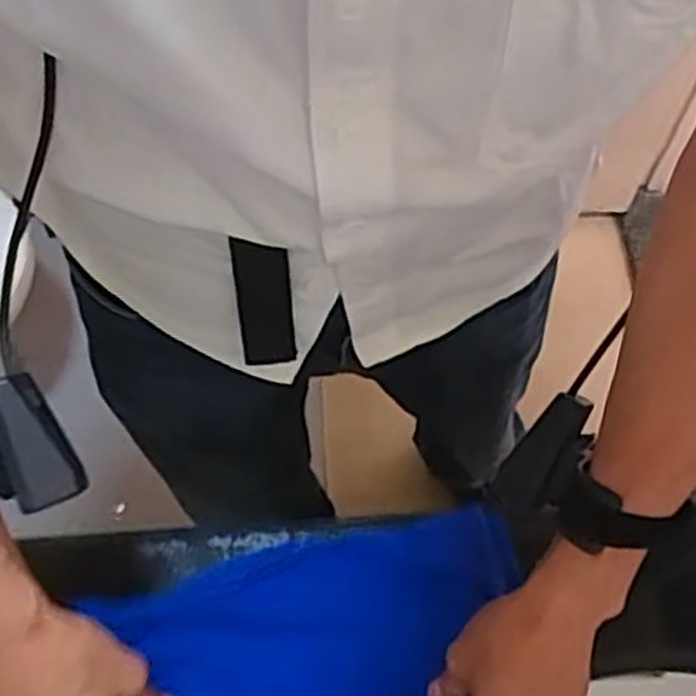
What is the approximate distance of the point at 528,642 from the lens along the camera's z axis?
0.467 metres

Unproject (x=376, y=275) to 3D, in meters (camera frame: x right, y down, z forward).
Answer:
(0.017, -0.042, 0.510)

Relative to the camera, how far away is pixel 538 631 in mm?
465

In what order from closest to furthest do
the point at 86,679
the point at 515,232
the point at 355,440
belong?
the point at 86,679
the point at 515,232
the point at 355,440

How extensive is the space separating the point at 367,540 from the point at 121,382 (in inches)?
8.56

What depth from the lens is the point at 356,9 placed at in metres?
0.269

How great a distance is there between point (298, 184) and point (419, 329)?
234 millimetres

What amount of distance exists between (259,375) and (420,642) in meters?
0.214

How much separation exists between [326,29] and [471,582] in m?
0.423

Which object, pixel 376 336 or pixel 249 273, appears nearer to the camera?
pixel 249 273

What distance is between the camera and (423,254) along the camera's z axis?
501 millimetres

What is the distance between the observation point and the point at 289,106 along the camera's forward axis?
320 millimetres

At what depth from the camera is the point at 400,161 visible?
0.352 m

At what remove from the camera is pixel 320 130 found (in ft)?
1.090

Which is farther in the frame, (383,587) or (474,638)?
(383,587)

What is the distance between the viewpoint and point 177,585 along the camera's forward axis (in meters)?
0.611

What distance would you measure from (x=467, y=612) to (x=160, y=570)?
0.213 metres

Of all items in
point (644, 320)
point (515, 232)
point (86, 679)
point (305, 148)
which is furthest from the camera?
point (515, 232)

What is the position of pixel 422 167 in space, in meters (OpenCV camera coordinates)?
(0.030, -0.074, 0.357)

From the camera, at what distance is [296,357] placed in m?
0.538

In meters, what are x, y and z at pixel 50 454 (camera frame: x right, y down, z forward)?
(-0.149, 0.054, 0.447)

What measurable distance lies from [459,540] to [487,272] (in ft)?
0.621

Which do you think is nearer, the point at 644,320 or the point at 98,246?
the point at 644,320
